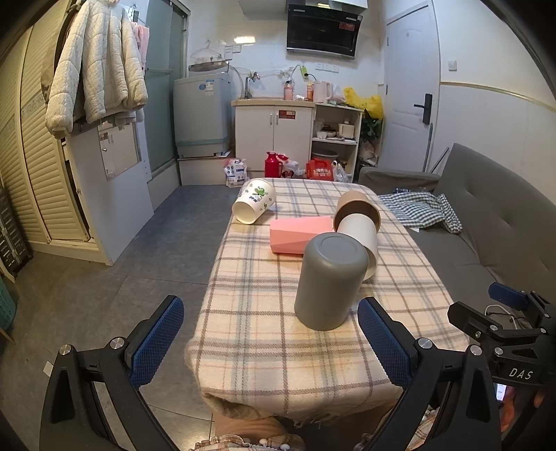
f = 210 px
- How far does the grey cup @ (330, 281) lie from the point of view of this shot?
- 19 cm
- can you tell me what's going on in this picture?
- a few cups are lying or standing on a cloth-covered table in a home, with black gripper fingers in the foreground and cabinets and a door behind.
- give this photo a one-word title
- tabletop
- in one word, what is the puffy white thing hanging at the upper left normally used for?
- warmth
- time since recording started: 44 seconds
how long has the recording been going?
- 44 seconds
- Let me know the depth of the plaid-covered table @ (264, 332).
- 23 cm
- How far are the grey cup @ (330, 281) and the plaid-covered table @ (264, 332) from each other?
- 10 cm
